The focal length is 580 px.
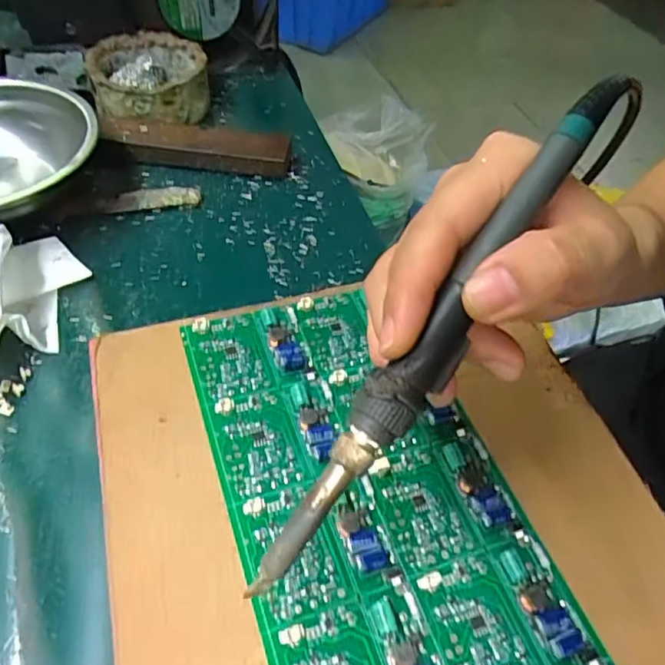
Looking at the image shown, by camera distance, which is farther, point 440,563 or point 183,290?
point 183,290

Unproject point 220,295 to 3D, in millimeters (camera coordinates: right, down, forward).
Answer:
(-63, -21, 322)

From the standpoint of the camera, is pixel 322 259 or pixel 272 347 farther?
pixel 322 259

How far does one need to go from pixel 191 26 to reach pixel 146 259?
0.822 ft

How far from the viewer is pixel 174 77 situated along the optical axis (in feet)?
1.57

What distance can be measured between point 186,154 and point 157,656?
309mm

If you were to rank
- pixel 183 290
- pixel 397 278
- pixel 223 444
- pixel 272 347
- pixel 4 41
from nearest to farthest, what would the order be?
pixel 397 278, pixel 223 444, pixel 272 347, pixel 183 290, pixel 4 41

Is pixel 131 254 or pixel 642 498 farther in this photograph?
pixel 131 254

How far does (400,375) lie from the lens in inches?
6.66

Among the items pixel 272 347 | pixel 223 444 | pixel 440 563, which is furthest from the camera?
pixel 272 347

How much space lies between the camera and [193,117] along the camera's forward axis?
0.43 meters

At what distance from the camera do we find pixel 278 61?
0.49 metres

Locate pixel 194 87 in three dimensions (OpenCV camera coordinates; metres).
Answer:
(-0.102, -0.180, 0.425)

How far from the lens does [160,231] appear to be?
14.00 inches

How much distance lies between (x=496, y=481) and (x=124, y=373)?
0.17m

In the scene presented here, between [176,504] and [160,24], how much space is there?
41.1 cm

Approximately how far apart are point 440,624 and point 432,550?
0.96 inches

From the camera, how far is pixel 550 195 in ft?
0.59

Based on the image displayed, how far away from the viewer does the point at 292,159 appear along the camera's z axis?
15.98 inches

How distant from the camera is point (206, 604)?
203 mm

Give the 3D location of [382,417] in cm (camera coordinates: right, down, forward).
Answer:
(1.4, 2.5, 16.6)

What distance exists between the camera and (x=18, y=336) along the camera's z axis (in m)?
0.28

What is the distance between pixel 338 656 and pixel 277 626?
2.2cm
